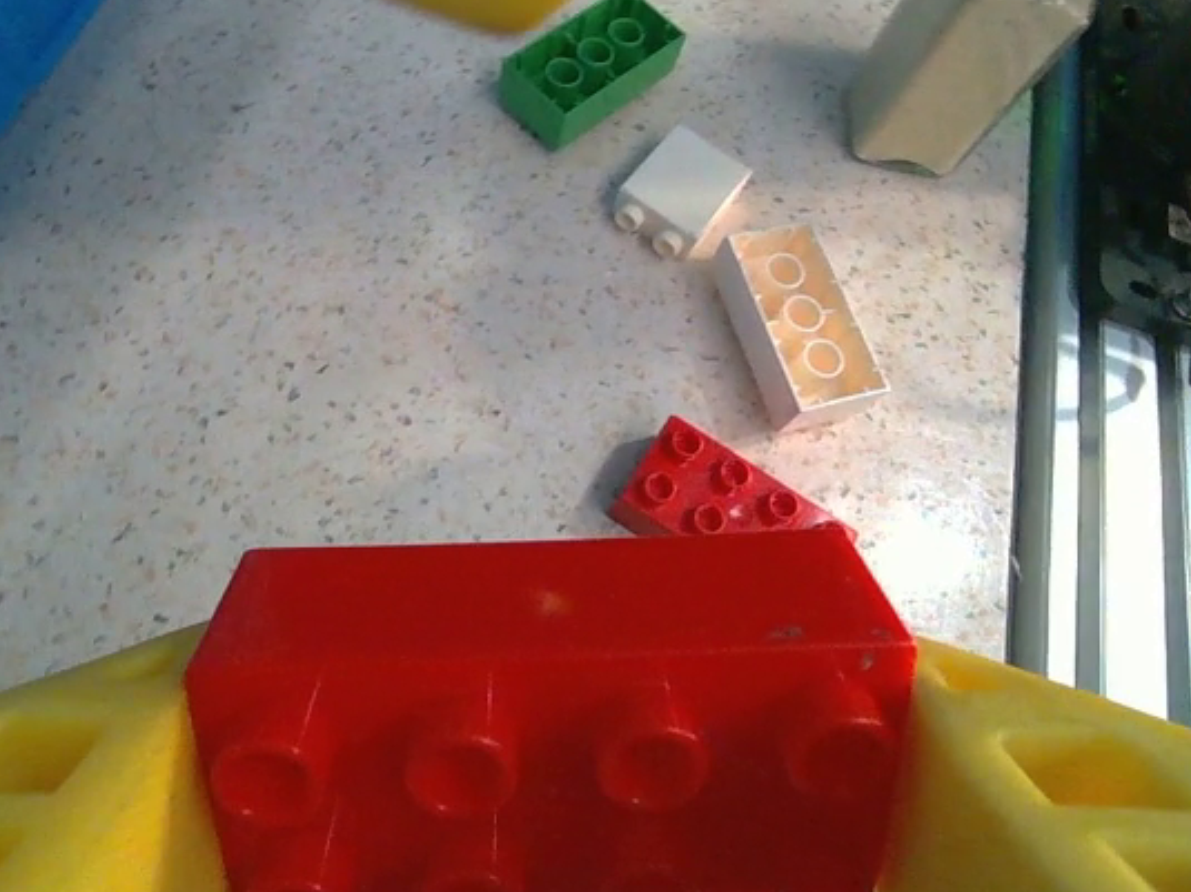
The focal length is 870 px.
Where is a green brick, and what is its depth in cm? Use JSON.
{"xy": [559, 85], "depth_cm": 29.8}
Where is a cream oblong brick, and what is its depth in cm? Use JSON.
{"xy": [793, 319], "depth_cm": 27.3}
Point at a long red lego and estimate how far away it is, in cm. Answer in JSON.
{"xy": [688, 490], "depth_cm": 24.6}
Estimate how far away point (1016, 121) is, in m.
0.353
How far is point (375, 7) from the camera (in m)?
0.329
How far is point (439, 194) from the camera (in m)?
0.298
